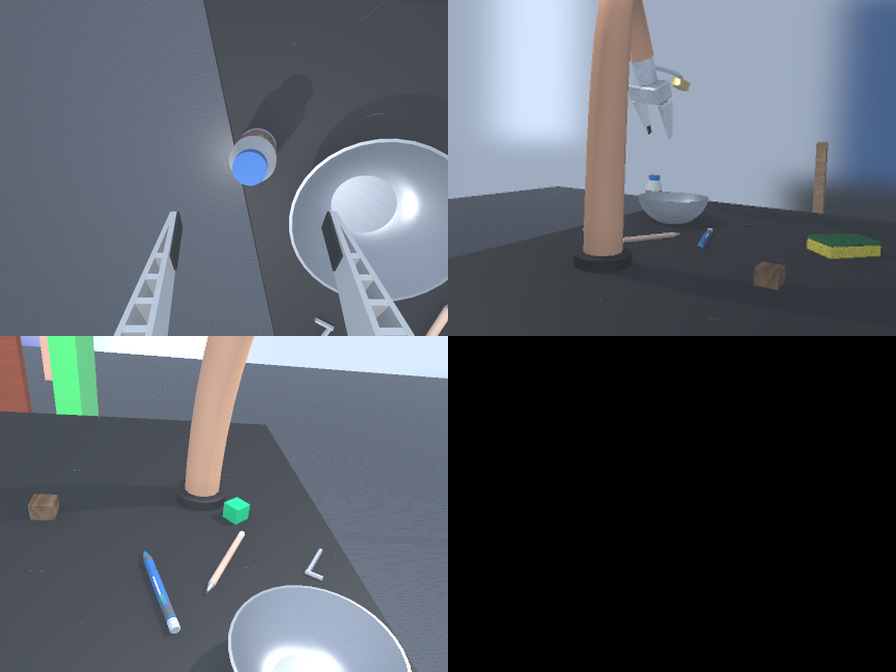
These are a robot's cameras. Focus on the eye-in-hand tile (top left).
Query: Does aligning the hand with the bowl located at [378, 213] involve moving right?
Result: yes
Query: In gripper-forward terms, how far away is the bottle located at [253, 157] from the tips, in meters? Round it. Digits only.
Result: 0.10
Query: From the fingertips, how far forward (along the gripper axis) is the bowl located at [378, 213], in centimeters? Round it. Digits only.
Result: 12
